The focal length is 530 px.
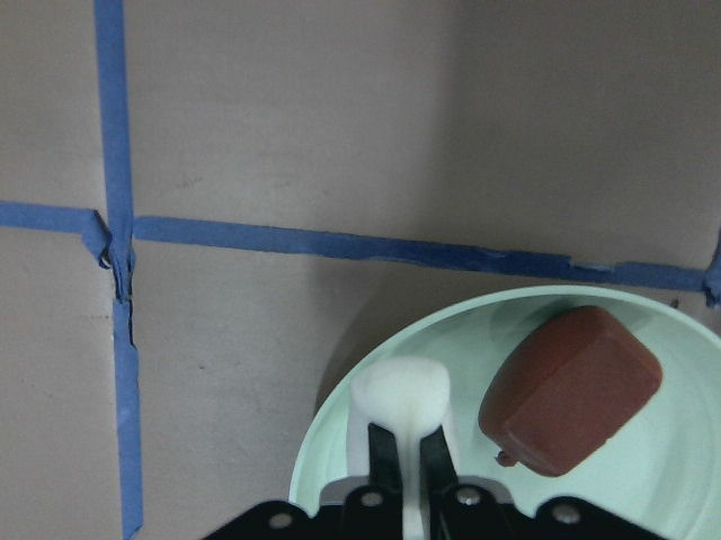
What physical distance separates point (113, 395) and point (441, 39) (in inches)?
7.56

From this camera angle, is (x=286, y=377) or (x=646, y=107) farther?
(x=286, y=377)

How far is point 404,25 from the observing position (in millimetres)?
177

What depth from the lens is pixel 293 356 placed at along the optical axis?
0.214m

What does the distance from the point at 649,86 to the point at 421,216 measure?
9.1 cm

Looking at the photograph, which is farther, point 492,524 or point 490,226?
point 490,226

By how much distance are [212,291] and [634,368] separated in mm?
155

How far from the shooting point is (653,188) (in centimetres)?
19.6

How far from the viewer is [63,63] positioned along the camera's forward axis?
18.1 centimetres

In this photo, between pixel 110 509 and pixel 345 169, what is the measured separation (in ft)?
0.626

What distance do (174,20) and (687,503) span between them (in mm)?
279

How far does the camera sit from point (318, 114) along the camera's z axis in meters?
0.187

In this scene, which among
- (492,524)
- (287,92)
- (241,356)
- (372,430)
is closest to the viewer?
(492,524)

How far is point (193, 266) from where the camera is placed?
20.2cm

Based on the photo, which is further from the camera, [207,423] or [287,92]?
[207,423]

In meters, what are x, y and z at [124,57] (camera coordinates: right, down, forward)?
(-0.084, -0.073, 0.180)

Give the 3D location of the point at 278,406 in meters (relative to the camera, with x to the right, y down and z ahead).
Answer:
(-0.038, 0.058, 0.223)

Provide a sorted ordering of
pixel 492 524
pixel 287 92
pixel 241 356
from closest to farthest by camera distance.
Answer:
pixel 492 524
pixel 287 92
pixel 241 356

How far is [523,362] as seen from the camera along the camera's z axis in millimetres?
189

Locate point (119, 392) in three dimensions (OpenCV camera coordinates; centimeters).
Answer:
(-10.6, 5.1, 22.2)

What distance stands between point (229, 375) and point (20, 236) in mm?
94

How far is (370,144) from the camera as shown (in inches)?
7.48

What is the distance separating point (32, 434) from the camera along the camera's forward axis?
0.745ft
